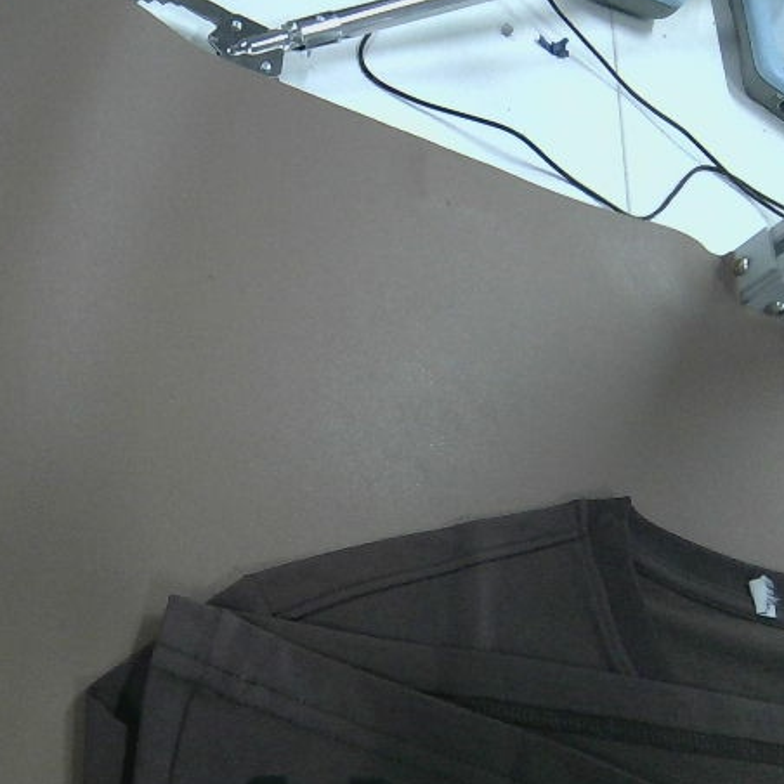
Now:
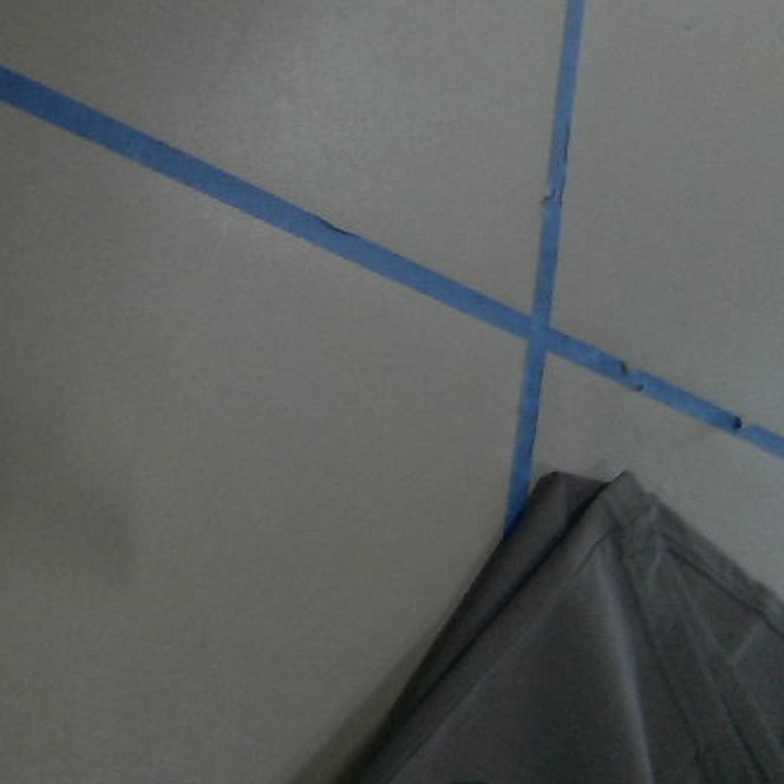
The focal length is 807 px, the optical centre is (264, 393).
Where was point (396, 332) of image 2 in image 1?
out of view
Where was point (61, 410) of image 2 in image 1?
out of view
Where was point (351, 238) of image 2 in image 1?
out of view
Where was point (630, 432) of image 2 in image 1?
out of view
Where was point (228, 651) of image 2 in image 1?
out of view
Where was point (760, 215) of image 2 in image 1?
out of view
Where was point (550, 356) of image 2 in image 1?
out of view
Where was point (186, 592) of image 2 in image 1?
out of view
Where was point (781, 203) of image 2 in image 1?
out of view
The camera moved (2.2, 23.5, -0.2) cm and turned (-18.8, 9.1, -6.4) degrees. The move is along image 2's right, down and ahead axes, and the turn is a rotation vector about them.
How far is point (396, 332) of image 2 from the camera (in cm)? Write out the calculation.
Same point in image 1: out of view, so can't triangulate
Depth ≈ 28.7 cm
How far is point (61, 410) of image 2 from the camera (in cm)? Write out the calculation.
Same point in image 1: out of view, so can't triangulate
Depth ≈ 22.6 cm
